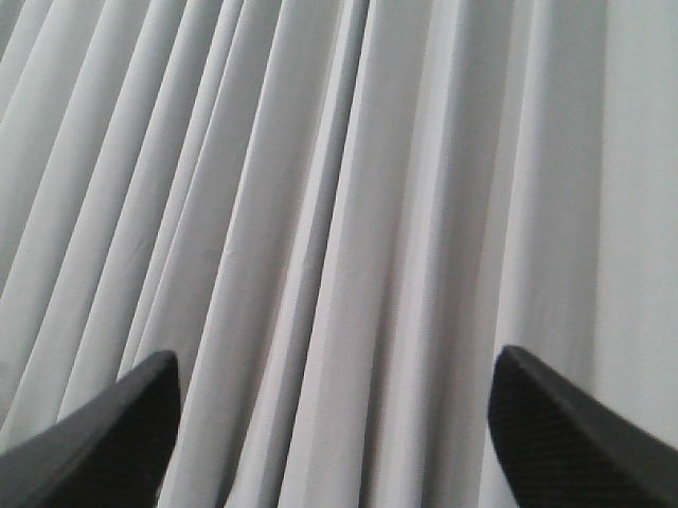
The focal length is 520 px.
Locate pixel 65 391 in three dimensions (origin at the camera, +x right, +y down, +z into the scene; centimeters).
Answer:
(-42.1, 22.5, 79.3)

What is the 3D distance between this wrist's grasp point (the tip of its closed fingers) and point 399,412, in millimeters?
519

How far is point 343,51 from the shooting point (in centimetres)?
74.7

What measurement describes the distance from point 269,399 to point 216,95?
0.48m

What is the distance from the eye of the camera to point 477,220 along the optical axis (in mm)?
661

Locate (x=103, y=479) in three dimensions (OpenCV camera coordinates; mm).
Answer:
(-36, 35, 78)

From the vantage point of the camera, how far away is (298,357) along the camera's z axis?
2.195ft

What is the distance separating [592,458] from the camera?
0.248ft

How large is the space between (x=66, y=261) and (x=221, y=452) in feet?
1.33

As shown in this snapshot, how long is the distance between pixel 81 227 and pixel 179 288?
21.9 cm

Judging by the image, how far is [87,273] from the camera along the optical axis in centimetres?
83.0

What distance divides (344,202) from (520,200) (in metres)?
0.22

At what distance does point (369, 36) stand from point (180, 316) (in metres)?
0.49

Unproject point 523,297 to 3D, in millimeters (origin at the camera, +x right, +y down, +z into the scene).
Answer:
(201, 61, 579)

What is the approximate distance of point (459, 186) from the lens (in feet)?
2.18

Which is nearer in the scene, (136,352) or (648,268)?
(648,268)

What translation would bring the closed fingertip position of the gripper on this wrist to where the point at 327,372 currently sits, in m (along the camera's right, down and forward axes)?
(-0.019, 0.125, 0.513)

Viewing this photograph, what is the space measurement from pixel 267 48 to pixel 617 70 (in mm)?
516

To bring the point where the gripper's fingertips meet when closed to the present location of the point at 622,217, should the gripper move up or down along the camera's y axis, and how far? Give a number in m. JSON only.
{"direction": "up", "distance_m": 0.061}

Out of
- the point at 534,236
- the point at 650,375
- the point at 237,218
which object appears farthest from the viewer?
the point at 237,218

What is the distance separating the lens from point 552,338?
0.58 metres

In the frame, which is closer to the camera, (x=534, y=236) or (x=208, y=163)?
(x=534, y=236)

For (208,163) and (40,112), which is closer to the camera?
(208,163)

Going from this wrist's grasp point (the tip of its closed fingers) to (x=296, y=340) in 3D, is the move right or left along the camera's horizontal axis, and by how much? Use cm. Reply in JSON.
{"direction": "left", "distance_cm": 6.1}

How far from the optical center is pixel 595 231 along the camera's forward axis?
61.6 centimetres

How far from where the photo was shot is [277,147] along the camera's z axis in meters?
0.78

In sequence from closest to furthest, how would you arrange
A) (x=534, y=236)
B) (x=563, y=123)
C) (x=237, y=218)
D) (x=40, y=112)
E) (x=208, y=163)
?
1. (x=534, y=236)
2. (x=563, y=123)
3. (x=237, y=218)
4. (x=208, y=163)
5. (x=40, y=112)
